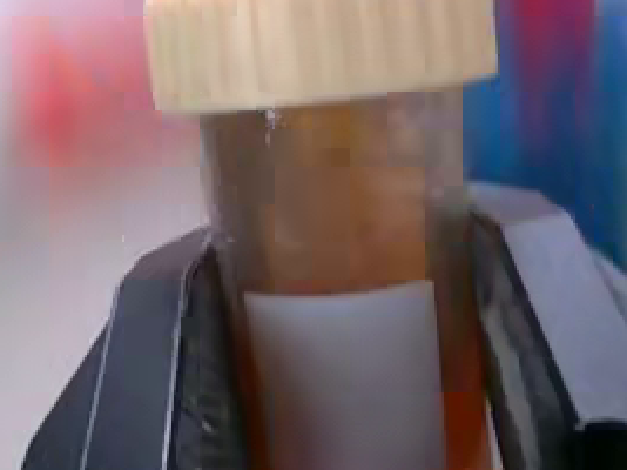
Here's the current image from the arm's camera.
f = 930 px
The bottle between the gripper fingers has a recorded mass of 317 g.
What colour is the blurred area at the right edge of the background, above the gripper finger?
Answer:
It is mainly blue, with some red.
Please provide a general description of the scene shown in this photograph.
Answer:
A translucent, amber-toned bottle with a ridged lid and a pale label is held upright between two gripper fingers. The background is heavily blurred, with patches of red, blue and pale tones.
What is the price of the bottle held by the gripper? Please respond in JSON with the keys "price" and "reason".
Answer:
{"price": null, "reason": "The price of the bottle cannot be determined from the photograph."}
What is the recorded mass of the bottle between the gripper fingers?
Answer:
The recorded mass of the bottle is 317 g.
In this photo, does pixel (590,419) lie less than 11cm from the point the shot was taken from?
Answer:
Yes.
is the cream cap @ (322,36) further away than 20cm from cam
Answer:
No.
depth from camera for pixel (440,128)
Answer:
8.3cm.
